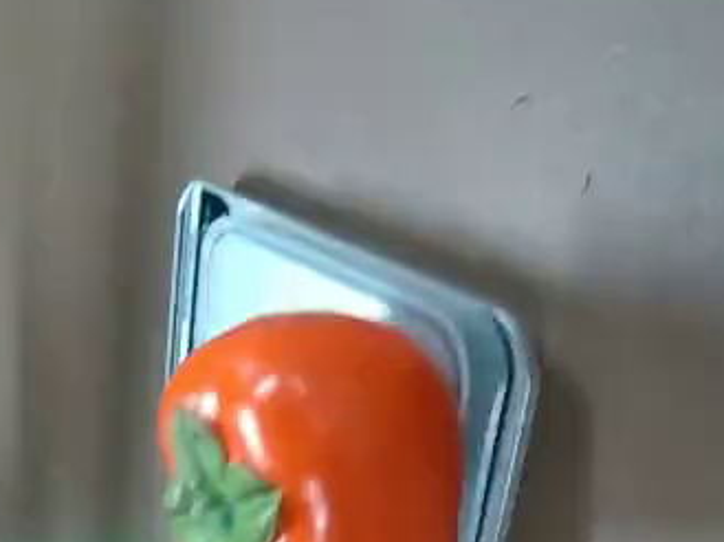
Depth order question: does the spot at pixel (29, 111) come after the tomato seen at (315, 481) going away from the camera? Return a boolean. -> true
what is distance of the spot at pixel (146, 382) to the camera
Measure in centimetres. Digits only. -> 46
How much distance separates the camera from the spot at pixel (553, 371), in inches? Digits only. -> 10
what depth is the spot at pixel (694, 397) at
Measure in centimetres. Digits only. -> 22
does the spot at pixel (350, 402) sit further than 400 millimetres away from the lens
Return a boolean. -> false
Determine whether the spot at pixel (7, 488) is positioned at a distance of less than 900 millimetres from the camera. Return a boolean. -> true
